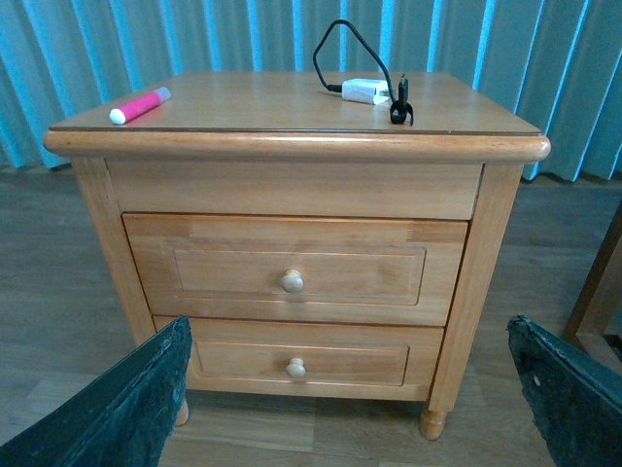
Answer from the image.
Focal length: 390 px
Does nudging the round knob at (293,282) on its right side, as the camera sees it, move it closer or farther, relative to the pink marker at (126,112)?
closer
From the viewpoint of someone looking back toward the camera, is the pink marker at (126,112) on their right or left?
right
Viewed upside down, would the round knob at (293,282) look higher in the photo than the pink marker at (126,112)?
yes
